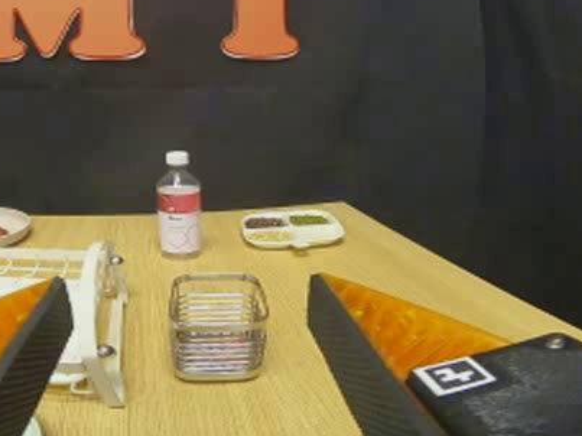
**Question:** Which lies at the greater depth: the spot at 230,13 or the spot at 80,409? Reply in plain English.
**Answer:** I think the spot at 230,13.

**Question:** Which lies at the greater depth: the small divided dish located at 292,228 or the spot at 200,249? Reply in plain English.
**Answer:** I think the small divided dish located at 292,228.

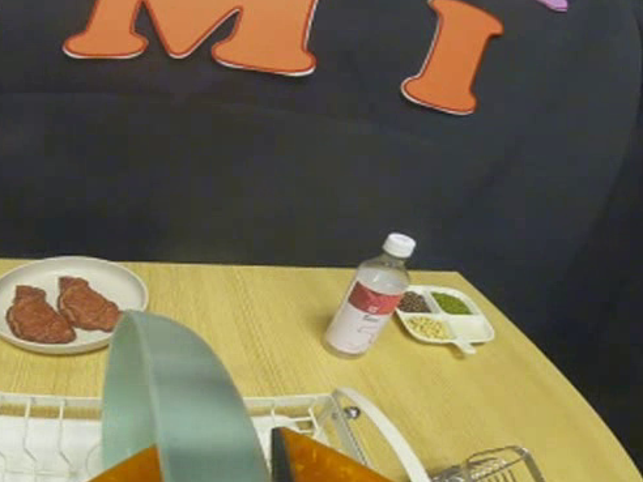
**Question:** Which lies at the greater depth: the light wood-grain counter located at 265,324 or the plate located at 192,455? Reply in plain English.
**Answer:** I think the light wood-grain counter.

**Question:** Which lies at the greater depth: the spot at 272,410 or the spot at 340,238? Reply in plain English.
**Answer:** I think the spot at 340,238.

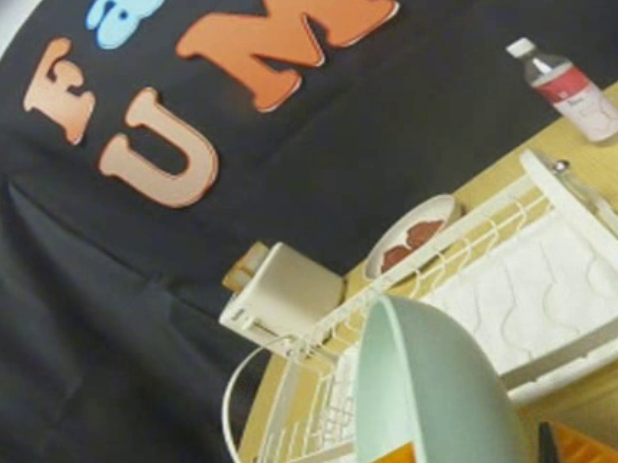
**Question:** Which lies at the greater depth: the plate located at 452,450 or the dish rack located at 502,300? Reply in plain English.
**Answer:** I think the dish rack.

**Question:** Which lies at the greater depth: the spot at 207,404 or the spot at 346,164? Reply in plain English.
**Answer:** I think the spot at 207,404.

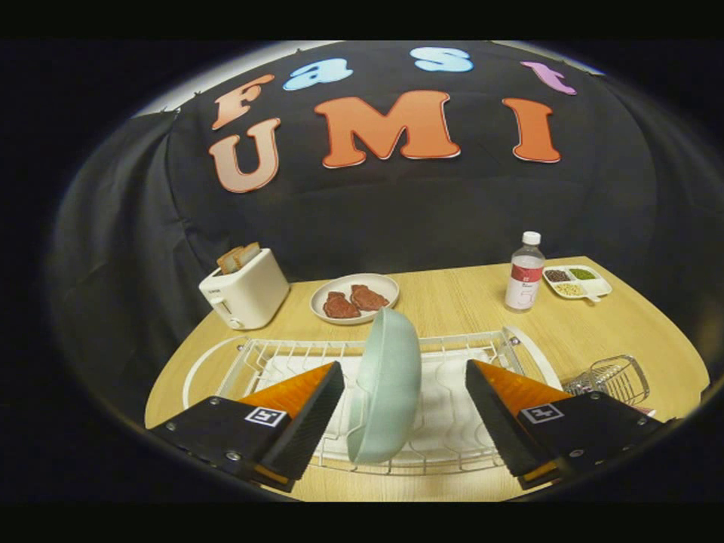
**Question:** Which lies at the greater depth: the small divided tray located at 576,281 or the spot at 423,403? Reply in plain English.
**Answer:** I think the small divided tray located at 576,281.

